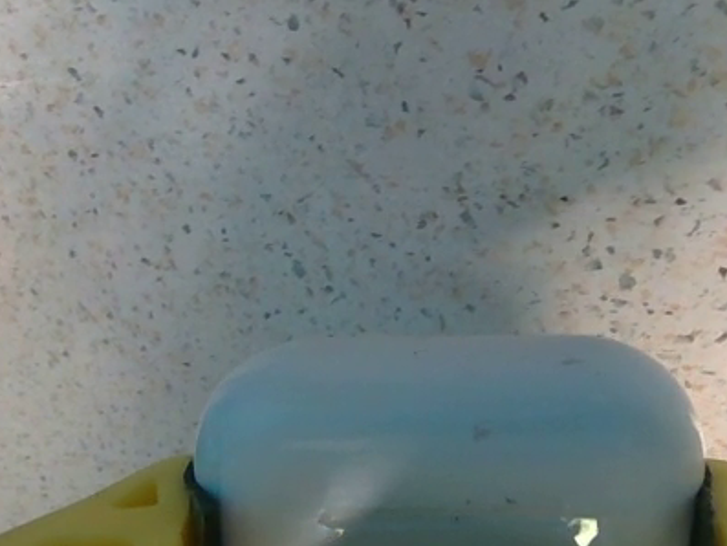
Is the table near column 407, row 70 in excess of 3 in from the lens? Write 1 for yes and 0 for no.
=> 1
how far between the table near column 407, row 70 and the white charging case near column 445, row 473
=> ~3.7 in
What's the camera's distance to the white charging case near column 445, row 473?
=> ~3.0 in
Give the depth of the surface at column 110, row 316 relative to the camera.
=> ~9.9 in
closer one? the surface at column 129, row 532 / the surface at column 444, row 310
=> the surface at column 129, row 532
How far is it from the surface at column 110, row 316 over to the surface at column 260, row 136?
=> ~4.2 in
